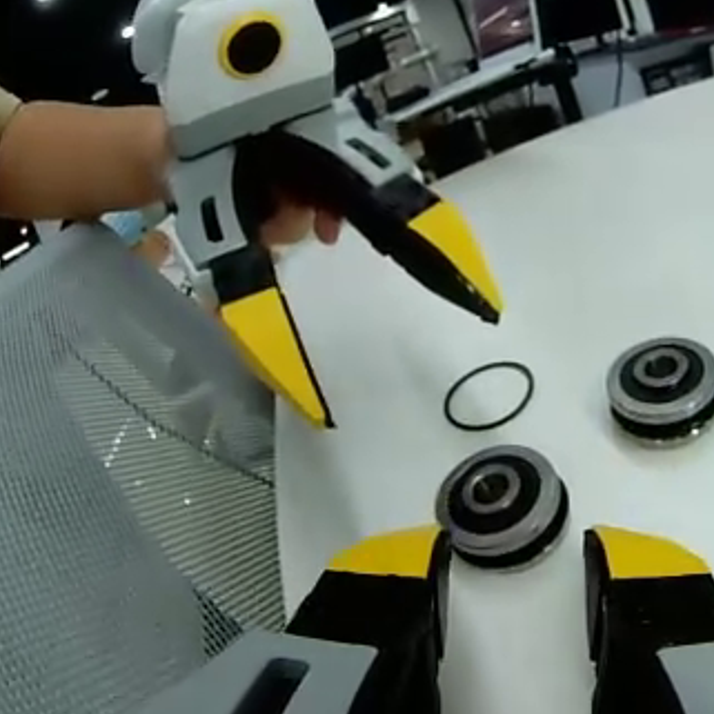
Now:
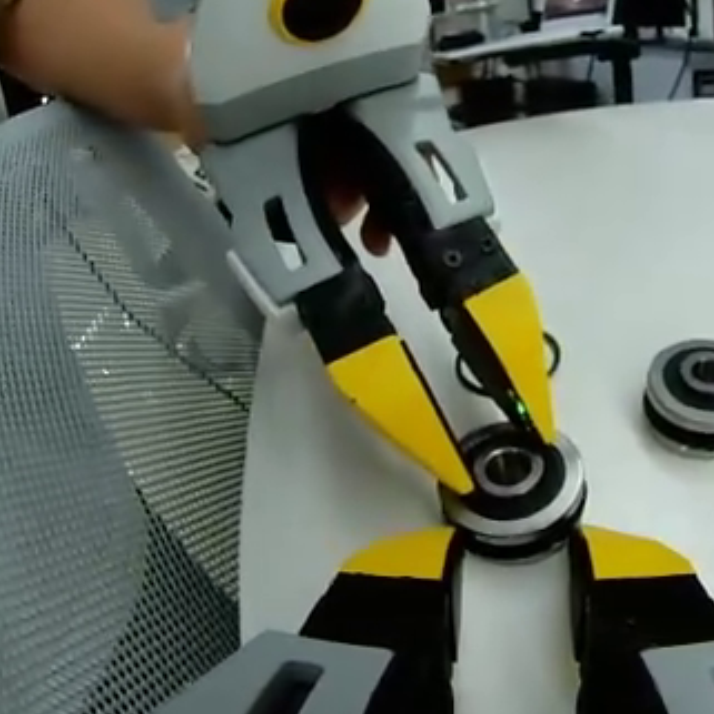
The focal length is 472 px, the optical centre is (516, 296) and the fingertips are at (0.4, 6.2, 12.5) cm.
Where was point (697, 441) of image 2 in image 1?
[663, 432]
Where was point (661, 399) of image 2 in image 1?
[621, 402]
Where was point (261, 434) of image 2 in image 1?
[289, 504]
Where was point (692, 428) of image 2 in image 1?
[655, 421]
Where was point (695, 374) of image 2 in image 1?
[647, 373]
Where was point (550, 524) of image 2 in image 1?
[534, 531]
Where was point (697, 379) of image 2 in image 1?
[650, 376]
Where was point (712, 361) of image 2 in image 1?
[663, 357]
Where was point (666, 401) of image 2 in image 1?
[625, 403]
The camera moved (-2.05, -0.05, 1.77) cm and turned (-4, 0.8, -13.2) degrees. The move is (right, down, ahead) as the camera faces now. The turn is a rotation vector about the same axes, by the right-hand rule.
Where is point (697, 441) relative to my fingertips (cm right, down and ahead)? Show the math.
Match in image 1: (663, 432)
Lens distortion: too large to triangulate
Depth ~ 13.8 cm
Right of the camera ~ 5.8 cm
Down from the camera ~ 4.6 cm
From the fingertips = (right, down, depth) - fingertips = (5.8, 4.6, 13.8) - (0.4, 6.2, 12.5) = (5.4, -1.6, 1.3) cm
Would closing now pinch that exact spot? no
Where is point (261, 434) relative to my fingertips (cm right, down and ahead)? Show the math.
Match in image 1: (289, 504)
Lens distortion: too large to triangulate
Depth ~ 16.6 cm
Right of the camera ~ -10.4 cm
Down from the camera ~ 5.6 cm
From the fingertips = (right, down, depth) - fingertips = (-10.4, 5.6, 16.6) - (0.4, 6.2, 12.5) = (-10.8, -0.6, 4.1) cm
Would closing now pinch that exact spot? no
